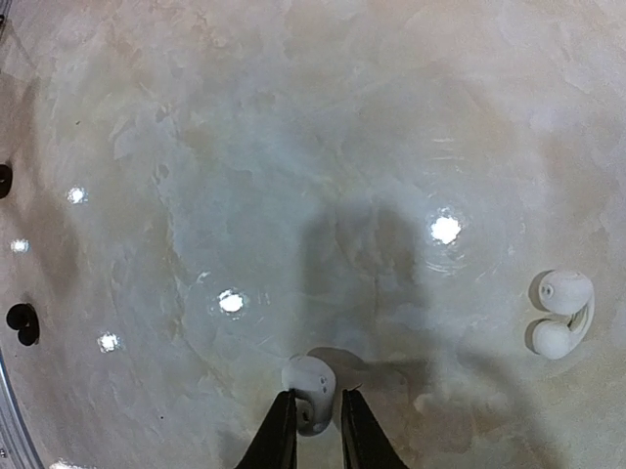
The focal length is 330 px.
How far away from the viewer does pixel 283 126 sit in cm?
11.4

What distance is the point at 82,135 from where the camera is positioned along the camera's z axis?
0.146m

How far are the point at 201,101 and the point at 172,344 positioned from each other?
100mm

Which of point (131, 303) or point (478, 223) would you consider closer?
point (478, 223)

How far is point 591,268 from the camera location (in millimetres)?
84

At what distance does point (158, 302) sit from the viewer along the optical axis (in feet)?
0.409

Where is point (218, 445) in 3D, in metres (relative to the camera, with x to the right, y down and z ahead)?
(-0.040, 0.088, 0.115)

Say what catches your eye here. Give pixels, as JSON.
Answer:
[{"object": "white earbud", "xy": [305, 374]}]

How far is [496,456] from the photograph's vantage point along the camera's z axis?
0.287 feet

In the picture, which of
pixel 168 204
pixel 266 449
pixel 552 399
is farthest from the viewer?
pixel 168 204

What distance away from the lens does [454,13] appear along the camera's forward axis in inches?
3.92

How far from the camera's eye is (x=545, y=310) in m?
0.088

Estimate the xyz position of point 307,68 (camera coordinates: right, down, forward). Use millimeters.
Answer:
(-3, -61, 113)

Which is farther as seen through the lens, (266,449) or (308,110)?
(308,110)

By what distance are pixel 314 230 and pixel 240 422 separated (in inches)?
3.14

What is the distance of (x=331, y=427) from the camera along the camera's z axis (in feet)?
0.341

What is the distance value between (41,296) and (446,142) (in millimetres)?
223

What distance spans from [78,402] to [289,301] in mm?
148
